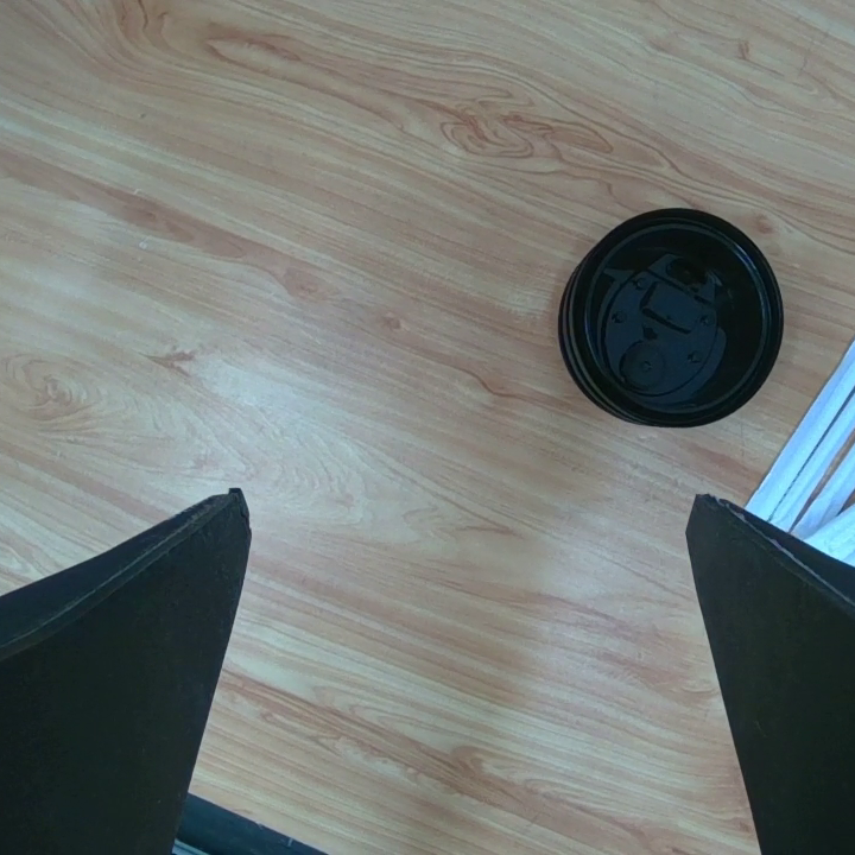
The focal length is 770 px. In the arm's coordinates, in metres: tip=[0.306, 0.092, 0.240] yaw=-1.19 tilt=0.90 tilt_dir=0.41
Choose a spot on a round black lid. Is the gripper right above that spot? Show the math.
Round black lid: pixel (671, 312)
Spot straight below the gripper: (492, 468)
Offset right in the image ~ 0.079 m
Offset up in the image ~ 0.068 m
Image right, in the arm's axes = (cos(yaw), sin(yaw)) = (cos(-1.19), sin(-1.19)) = (0.372, -0.928)
Image up, in the arm's axes = (-sin(yaw), cos(yaw)) = (0.928, 0.372)
Move = offset right * image right + offset up * image up = 0.079 * (0.372, -0.928) + 0.068 * (0.928, 0.372) = (0.092, -0.048) m
Goal = tip + move = (0.306, 0.092) + (0.092, -0.048) = (0.398, 0.044) m
Length of the move = sqrt(0.092**2 + (-0.048)**2) = 0.104 m
Lined up (within 0.02 m)? 0.104 >= 0.02, so no
